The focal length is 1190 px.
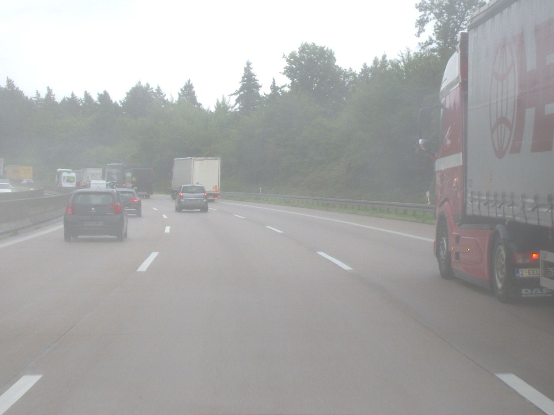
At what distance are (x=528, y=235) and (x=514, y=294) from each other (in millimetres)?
736

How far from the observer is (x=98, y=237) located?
30567 millimetres

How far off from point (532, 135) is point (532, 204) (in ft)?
2.70

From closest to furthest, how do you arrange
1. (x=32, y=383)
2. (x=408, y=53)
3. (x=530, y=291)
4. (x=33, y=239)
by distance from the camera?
(x=32, y=383) < (x=530, y=291) < (x=33, y=239) < (x=408, y=53)

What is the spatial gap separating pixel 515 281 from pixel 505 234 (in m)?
1.57

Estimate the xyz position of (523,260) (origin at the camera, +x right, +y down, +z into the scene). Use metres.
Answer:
(2.97, 0.64, 14.31)

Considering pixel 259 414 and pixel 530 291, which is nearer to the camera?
pixel 259 414

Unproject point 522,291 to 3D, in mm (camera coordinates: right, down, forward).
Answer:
(2930, 990, 14189)

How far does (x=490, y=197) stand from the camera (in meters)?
16.2

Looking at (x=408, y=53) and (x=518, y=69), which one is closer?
(x=518, y=69)

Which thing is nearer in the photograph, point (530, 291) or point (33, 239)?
point (530, 291)

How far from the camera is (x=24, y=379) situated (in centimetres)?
938

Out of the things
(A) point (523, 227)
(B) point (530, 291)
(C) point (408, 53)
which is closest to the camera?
(B) point (530, 291)

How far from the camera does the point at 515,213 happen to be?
46.8 feet

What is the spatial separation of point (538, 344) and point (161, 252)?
50.7 ft

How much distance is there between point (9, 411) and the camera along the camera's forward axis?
317 inches

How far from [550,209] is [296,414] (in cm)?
687

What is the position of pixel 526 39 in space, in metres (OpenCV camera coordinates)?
(3.09, -2.07, 14.69)

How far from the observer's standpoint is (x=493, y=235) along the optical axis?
46.8 feet

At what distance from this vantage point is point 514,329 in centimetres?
1405

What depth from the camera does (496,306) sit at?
586 inches

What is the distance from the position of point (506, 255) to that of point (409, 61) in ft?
199

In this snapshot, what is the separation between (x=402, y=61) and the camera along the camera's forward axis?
2960 inches
